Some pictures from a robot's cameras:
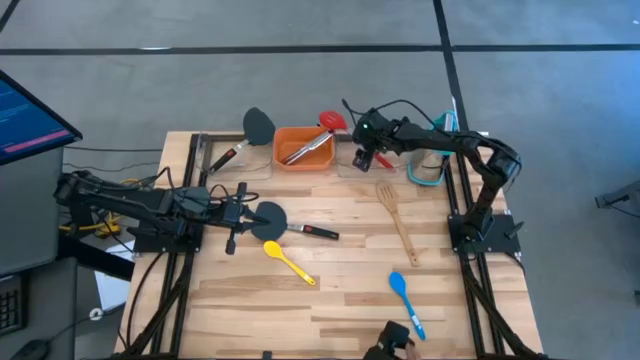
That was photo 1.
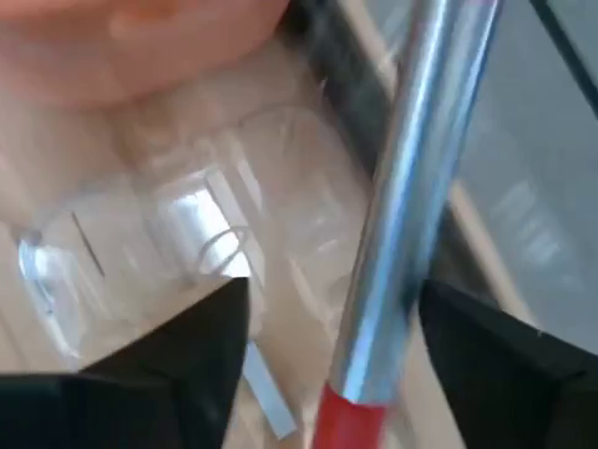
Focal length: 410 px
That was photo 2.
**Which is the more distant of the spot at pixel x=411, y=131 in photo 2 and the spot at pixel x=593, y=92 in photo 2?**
The spot at pixel x=593, y=92 in photo 2

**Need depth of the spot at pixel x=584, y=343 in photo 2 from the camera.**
Approx. 206 mm

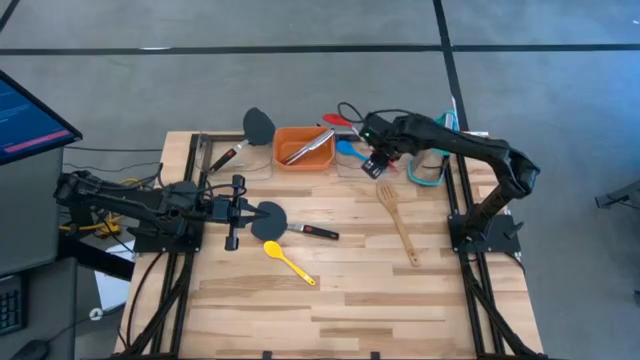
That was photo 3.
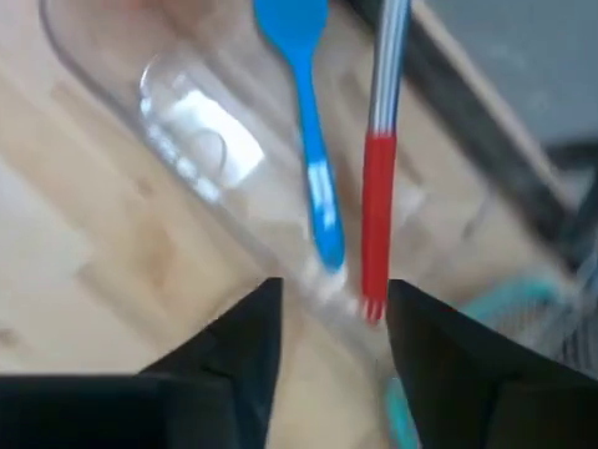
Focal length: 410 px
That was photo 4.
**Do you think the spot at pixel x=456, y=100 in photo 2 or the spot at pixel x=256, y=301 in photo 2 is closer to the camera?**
The spot at pixel x=456, y=100 in photo 2

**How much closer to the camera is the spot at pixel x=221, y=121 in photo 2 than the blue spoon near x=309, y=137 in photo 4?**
72 mm

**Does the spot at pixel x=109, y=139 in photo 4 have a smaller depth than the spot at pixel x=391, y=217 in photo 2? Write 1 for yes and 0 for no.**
0

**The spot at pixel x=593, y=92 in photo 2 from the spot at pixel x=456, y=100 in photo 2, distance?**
Approx. 1794 mm

